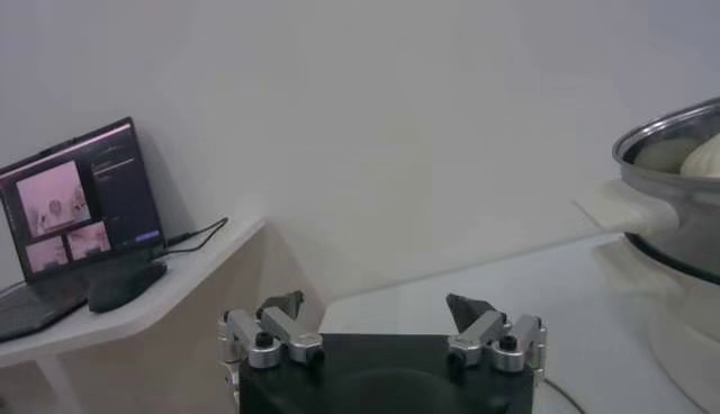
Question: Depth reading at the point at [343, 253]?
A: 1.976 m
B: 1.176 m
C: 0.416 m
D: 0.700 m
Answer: D

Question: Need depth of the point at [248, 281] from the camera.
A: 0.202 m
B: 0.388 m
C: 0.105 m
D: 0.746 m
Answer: D

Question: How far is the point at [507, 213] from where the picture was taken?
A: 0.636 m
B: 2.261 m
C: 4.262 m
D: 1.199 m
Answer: A

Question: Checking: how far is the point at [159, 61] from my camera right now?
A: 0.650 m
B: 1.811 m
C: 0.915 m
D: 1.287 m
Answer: A

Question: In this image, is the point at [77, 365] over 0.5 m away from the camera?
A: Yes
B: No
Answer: A

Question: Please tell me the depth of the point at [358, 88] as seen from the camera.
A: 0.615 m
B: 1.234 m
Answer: A

